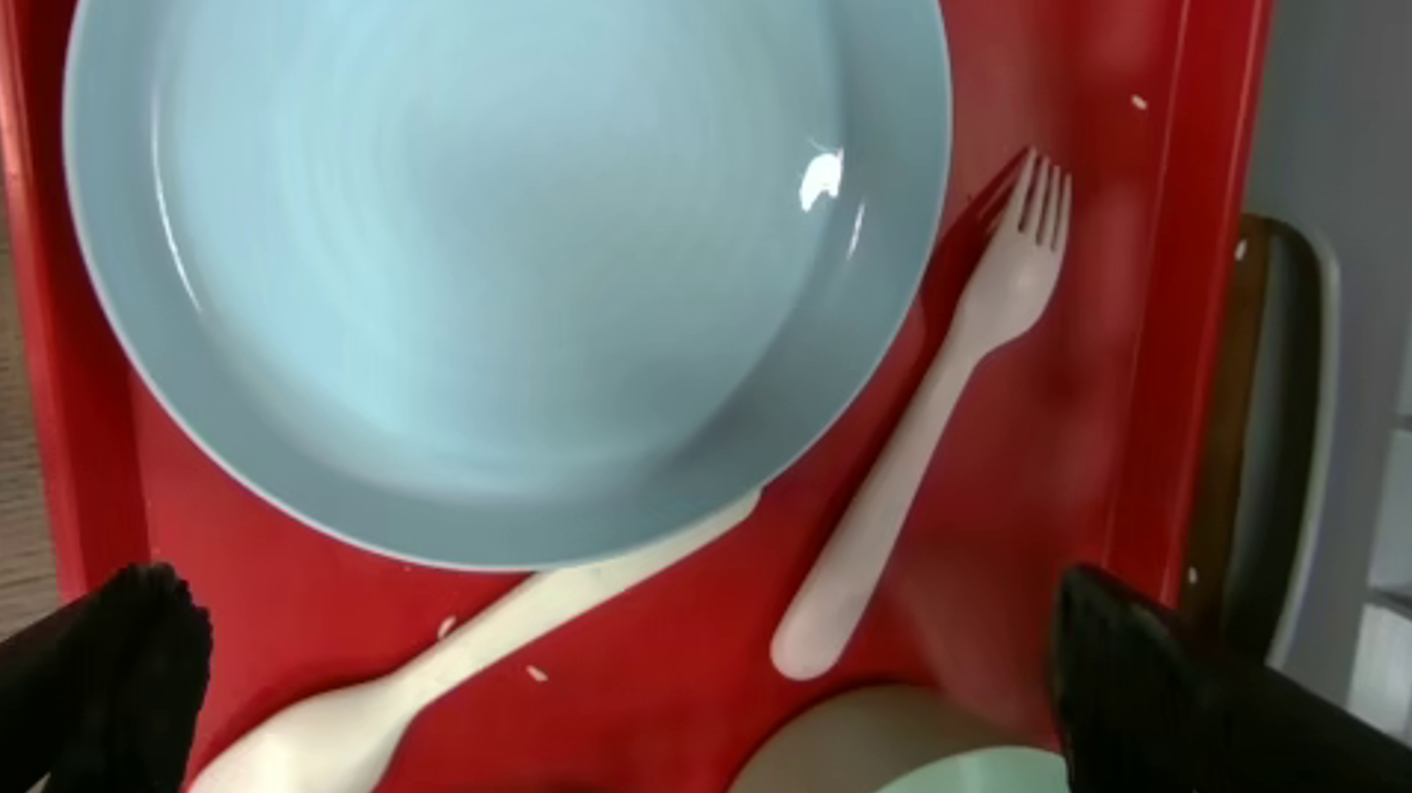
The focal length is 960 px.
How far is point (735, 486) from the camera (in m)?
0.229
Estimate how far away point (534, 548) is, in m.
0.218
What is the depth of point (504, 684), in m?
0.244
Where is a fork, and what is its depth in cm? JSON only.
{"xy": [1010, 288], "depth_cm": 25.3}
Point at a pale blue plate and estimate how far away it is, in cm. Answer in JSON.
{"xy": [510, 108], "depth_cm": 21.1}
